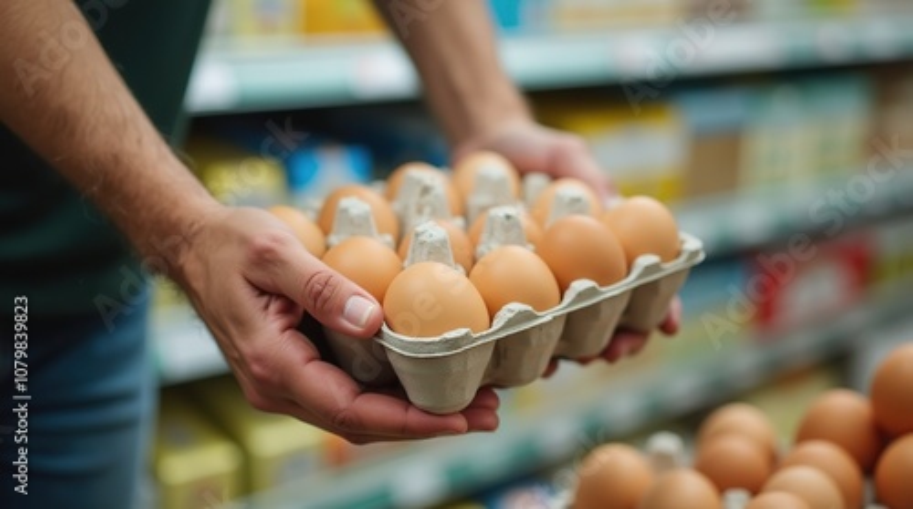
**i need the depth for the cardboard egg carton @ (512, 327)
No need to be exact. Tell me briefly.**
The estimated depth of the cardboard egg carton @ (512, 327) from the camera is 28 inches.

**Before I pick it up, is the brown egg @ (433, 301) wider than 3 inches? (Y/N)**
N

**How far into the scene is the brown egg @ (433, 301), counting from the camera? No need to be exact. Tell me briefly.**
Along the camera's viewing axis, the brown egg @ (433, 301) is 28 inches out.

